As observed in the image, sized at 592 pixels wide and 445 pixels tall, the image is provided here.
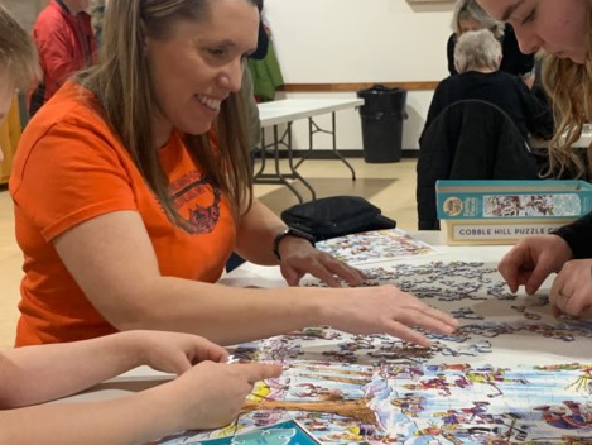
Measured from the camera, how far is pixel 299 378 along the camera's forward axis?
1.08 metres

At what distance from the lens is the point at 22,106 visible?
22.8 ft

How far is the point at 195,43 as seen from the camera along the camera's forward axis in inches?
53.9

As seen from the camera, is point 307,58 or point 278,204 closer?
point 278,204

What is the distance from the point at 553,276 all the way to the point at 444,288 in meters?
0.22

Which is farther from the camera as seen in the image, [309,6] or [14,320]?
[309,6]

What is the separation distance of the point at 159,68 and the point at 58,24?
4354 mm

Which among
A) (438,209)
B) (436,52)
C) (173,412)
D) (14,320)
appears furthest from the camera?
(436,52)

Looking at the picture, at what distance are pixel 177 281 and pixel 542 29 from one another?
0.64m

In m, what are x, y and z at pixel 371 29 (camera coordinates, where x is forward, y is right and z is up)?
(7.60, 0.69, 1.73)

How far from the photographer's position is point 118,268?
120 cm

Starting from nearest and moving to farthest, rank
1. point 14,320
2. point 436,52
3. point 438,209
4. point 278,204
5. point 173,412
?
point 173,412 → point 438,209 → point 14,320 → point 278,204 → point 436,52

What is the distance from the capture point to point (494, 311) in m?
1.34

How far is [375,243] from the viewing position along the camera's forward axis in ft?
6.16

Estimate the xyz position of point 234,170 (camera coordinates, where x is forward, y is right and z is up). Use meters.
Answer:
(1.60, -0.11, 0.10)

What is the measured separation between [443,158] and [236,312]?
1924mm

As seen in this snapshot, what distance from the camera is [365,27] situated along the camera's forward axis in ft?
25.0

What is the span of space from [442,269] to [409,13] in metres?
6.19

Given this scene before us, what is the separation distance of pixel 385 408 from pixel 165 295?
1.27 ft

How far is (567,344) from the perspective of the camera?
1.17m

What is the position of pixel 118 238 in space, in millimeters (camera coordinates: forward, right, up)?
(1212, -247, -22)

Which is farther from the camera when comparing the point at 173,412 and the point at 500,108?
the point at 500,108

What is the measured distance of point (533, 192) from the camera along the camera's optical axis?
5.58ft
